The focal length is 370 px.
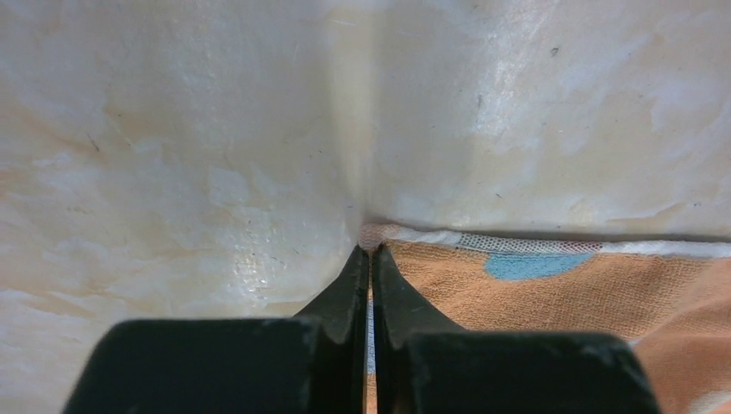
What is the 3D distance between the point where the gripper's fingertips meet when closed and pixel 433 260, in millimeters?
25

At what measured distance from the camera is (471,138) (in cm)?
11.7

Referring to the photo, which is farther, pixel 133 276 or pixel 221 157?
pixel 133 276

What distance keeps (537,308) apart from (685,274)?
63 mm

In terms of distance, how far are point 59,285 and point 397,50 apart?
16.9 cm

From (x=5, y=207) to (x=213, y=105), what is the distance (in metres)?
0.09

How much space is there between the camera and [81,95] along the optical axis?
0.10 m

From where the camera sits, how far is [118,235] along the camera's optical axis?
0.14 m

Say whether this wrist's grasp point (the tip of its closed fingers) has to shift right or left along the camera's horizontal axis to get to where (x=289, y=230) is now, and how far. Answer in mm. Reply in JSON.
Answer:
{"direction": "left", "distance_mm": 31}

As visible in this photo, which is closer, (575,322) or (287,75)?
(287,75)

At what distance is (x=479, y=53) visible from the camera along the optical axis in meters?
0.10

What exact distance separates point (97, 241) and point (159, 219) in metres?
0.03

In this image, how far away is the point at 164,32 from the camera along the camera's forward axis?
0.304 feet

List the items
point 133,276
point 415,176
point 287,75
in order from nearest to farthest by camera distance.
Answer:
1. point 287,75
2. point 415,176
3. point 133,276

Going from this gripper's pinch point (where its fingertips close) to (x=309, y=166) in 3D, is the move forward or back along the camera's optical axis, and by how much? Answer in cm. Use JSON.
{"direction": "back", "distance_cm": 2.7}

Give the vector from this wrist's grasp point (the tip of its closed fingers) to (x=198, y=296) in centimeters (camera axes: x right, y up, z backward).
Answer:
(-7.7, -2.1, -1.7)

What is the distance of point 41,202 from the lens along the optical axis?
12.7 centimetres

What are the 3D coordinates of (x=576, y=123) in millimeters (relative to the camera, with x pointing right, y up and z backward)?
(64, 26, -115)

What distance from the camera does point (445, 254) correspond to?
15.0 cm

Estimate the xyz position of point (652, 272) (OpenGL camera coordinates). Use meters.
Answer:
(0.121, -0.028, -0.158)

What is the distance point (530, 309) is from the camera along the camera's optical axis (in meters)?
0.17

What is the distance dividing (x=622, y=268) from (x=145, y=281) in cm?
20.4

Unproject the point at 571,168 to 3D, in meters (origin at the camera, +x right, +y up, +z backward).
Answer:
(0.068, 0.013, -0.126)

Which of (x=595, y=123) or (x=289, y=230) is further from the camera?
(x=289, y=230)

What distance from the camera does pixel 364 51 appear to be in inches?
3.86

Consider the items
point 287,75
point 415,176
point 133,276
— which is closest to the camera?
point 287,75

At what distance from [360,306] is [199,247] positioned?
88mm
